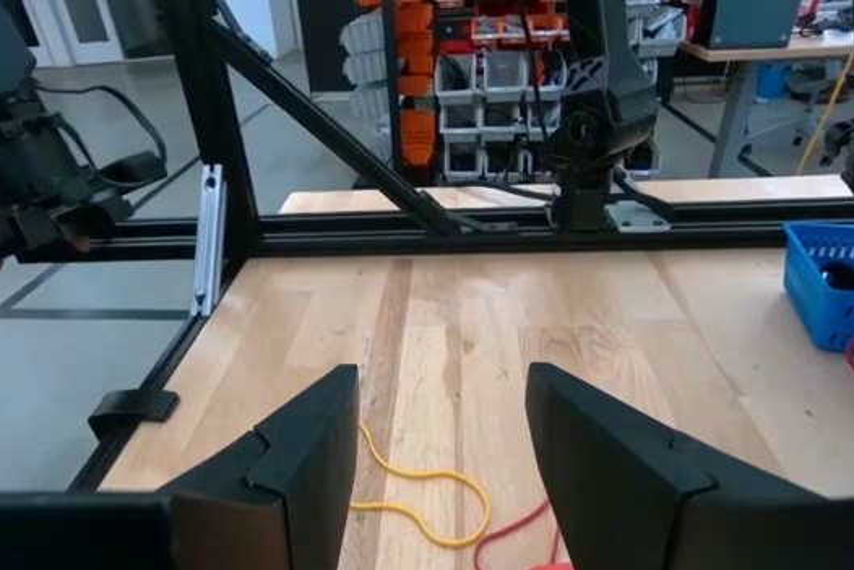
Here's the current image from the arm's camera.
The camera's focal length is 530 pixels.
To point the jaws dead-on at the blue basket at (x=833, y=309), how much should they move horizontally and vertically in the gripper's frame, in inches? To line the gripper up with the blue basket at (x=833, y=309) in its own frame, it should move 11.8 inches to the right and 3.3 inches down.
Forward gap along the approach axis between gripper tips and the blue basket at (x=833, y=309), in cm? About 24.4 centimeters along the axis.
